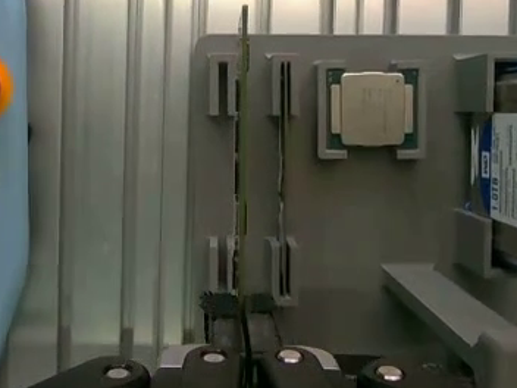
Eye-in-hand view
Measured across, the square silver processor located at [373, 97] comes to 39 mm.
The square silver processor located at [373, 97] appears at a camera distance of 341 mm.
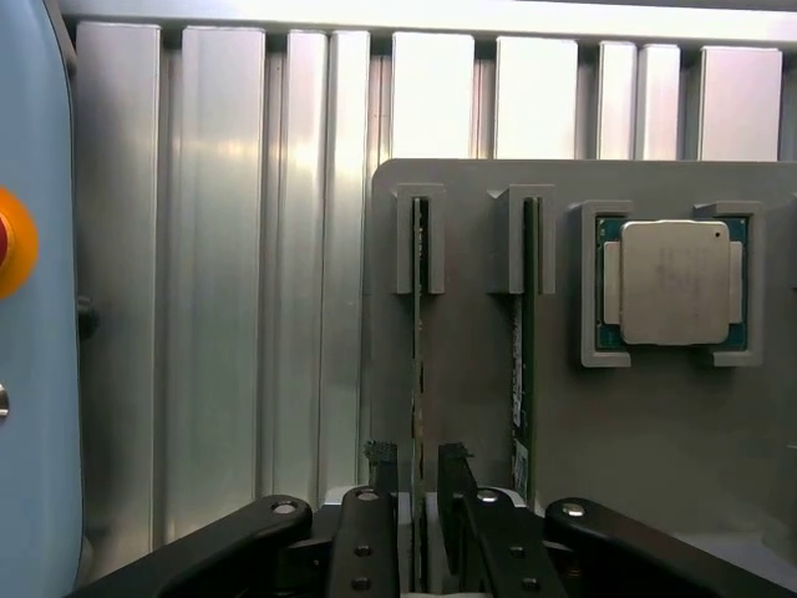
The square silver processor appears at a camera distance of 167 mm.
